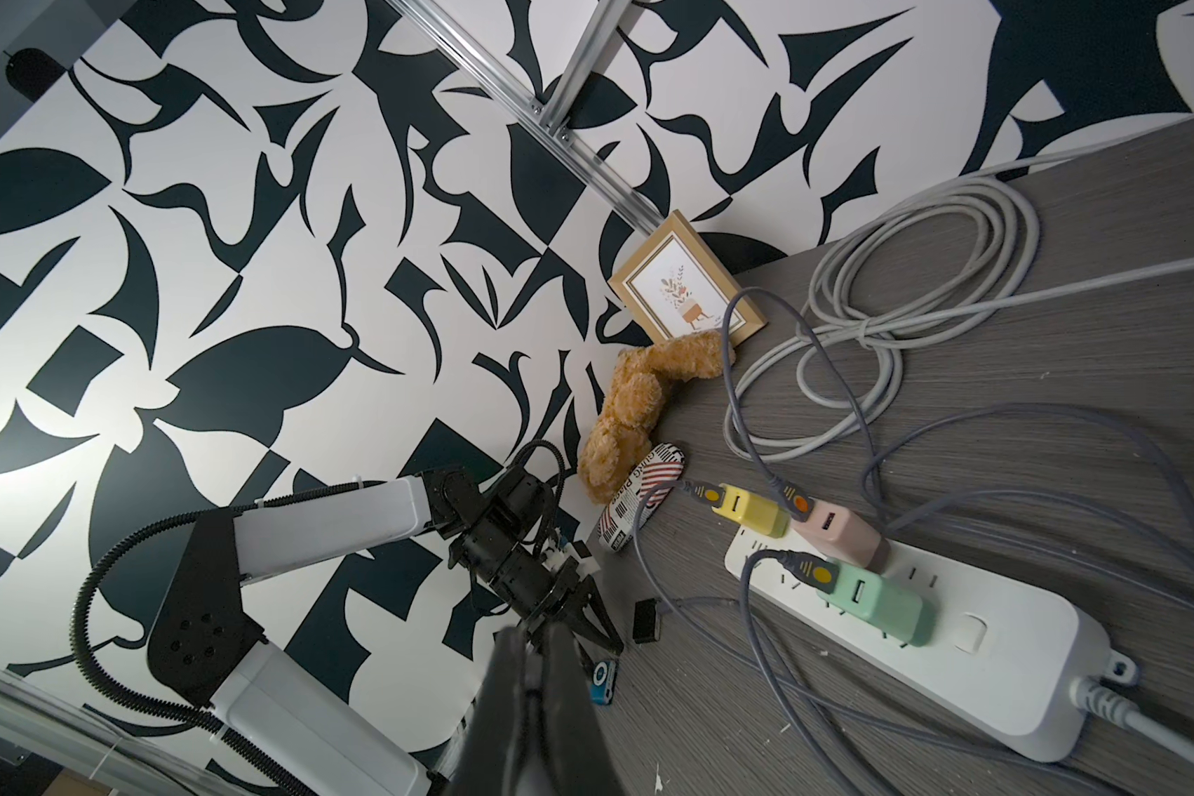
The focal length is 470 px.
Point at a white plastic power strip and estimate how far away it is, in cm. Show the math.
Location: (1000, 662)
Opposite edges: (906, 683), (976, 567)
Span in the image = √((976 − 906)² + (683 − 567)²) = 135 px
Actual span ≈ 7.5 cm
Depth = focal length × actual span ÷ span in the image = 470 × 7.5 ÷ 135 = 26.1 cm
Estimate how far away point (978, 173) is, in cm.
47.4
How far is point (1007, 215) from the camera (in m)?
0.411
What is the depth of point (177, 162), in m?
0.642
